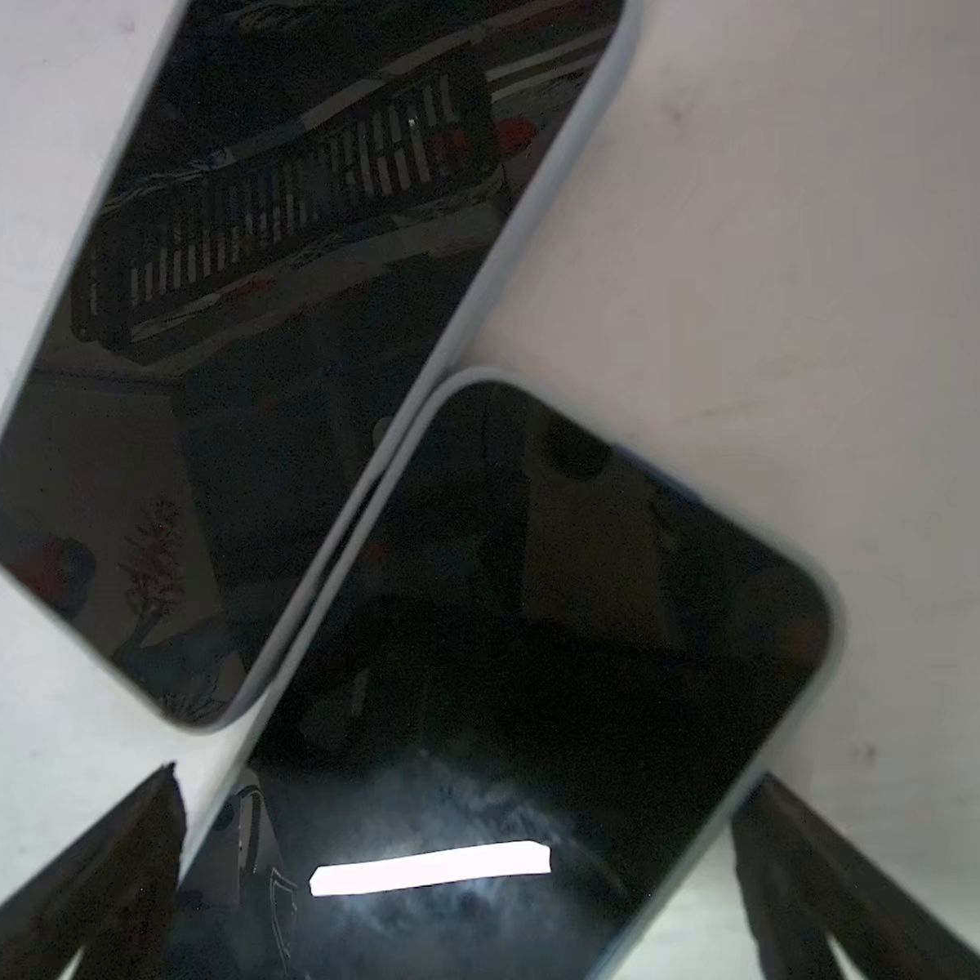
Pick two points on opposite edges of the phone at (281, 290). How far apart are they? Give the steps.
Physical size ≈ 7.3 cm
Opposite edges: (105, 189), (438, 380)
Size in pixels = √((438 - 105)² + (380 - 189)²) = 384 px
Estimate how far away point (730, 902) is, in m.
0.098
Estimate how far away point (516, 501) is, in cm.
9.2
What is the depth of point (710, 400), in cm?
9.3
